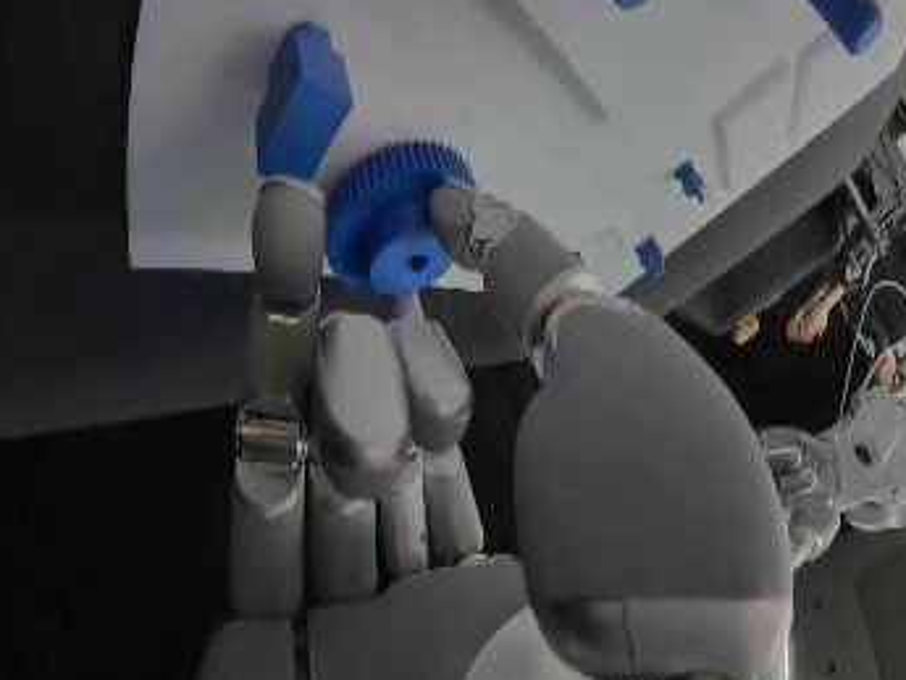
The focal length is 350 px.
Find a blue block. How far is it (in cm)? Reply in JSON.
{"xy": [305, 95], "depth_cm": 5.1}
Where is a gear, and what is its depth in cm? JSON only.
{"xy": [403, 216], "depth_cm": 11.7}
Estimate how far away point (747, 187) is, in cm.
25.2
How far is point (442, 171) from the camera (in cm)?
11.1
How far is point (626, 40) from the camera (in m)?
0.087
